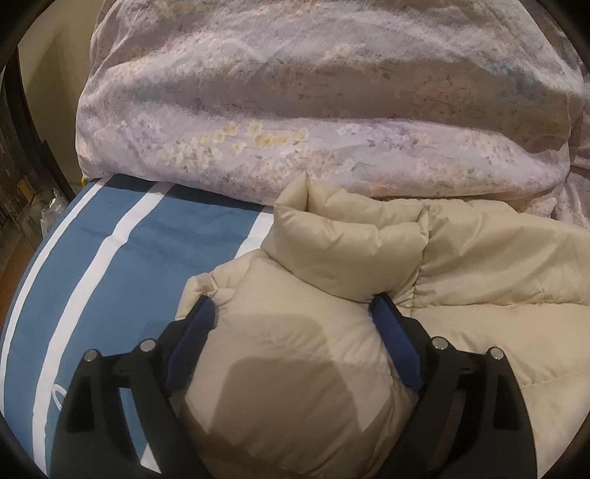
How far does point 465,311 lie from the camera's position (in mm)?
90

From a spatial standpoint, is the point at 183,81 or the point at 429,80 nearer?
the point at 429,80

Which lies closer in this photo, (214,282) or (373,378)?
(373,378)

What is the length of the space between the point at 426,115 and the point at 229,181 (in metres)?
0.147

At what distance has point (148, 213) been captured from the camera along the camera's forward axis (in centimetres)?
17.8

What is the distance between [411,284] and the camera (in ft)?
0.337

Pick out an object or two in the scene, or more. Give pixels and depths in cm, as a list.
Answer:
- beige puffer jacket (461, 265): 9.4 cm
- lilac floral duvet (295, 111): 13.5 cm

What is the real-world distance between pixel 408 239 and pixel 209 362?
0.097 meters

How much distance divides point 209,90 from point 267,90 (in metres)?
0.046

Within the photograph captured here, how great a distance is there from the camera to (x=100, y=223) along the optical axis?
0.173 meters

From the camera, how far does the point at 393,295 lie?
105mm

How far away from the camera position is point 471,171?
0.109 m

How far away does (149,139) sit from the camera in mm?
157

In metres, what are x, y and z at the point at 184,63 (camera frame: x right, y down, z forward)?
(-0.084, -0.137, 0.119)

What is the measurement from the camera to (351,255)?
0.090 meters

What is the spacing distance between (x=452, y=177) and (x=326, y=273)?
103 mm

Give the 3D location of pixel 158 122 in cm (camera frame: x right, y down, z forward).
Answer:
(-11.7, -10.2, 15.0)

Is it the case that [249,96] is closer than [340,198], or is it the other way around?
[340,198]
